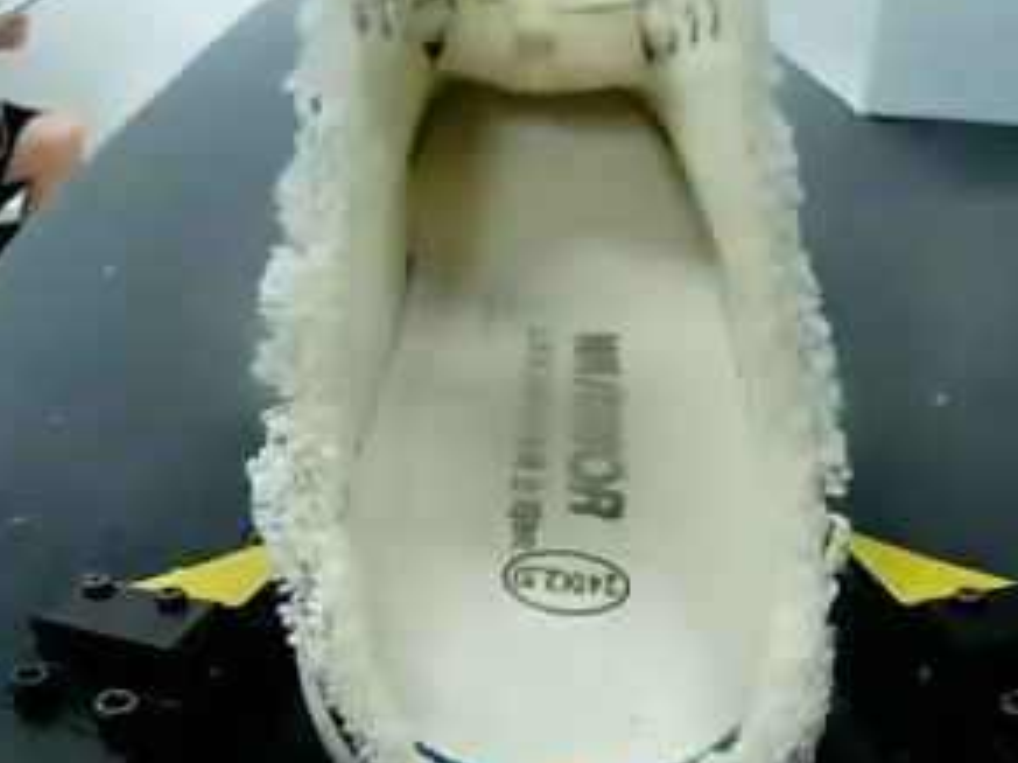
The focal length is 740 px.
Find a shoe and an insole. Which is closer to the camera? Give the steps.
Shoe: pixel (554, 460), depth ~ 11.7 cm
Insole: pixel (568, 589), depth ~ 9.5 cm
Depths: 9.5 < 11.7
Closer: insole
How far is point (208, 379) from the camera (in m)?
0.165
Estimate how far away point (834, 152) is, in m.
0.292
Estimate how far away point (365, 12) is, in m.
0.108
